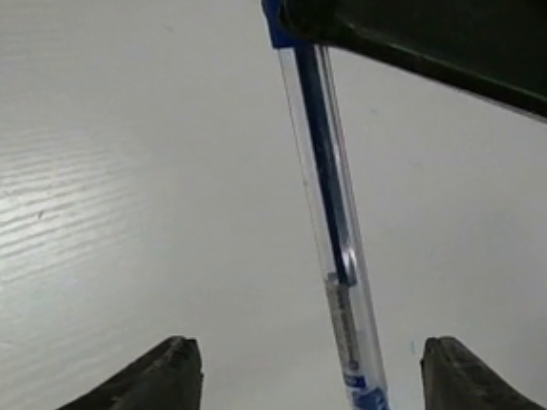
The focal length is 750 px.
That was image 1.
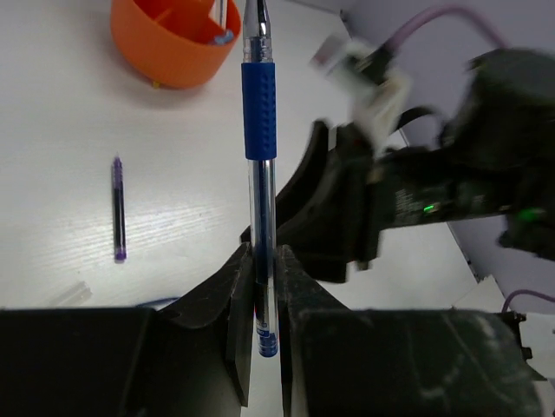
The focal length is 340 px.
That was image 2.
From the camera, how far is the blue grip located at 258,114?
Around 10.3 centimetres.
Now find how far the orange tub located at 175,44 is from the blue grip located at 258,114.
Around 33.9 centimetres.
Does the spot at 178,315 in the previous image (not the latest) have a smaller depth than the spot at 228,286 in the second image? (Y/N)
N.
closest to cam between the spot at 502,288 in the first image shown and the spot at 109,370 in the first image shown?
The spot at 109,370 in the first image shown.
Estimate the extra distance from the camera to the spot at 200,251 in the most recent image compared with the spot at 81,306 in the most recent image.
Around 7.6 centimetres.
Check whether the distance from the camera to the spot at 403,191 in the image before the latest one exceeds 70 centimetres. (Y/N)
N.
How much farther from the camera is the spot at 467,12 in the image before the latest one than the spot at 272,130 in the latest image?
2.5 centimetres.
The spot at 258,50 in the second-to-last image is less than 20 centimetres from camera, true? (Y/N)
N.
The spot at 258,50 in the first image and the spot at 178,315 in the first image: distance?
Around 17.1 centimetres.
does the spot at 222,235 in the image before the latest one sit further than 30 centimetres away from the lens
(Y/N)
Y.
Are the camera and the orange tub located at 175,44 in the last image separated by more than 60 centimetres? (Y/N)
N.
